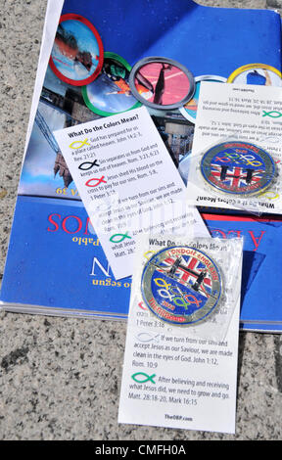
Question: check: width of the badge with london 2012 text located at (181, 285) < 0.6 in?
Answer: no

